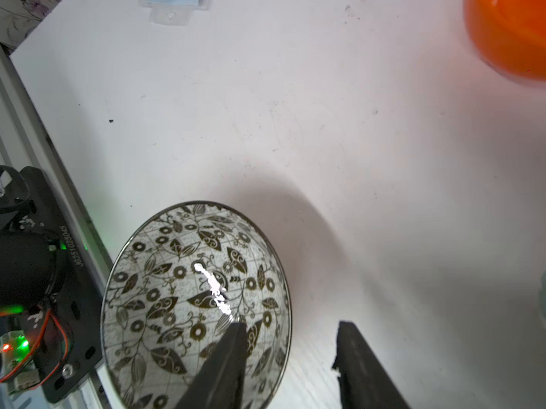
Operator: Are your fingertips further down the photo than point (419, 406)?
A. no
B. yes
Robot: A
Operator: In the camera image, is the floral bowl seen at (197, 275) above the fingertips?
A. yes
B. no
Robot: A
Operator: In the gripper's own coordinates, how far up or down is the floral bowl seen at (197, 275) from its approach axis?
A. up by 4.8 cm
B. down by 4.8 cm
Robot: B
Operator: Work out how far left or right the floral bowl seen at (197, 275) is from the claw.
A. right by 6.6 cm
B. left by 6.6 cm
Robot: B
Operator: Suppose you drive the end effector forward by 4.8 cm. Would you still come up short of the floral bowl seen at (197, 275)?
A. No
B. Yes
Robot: B
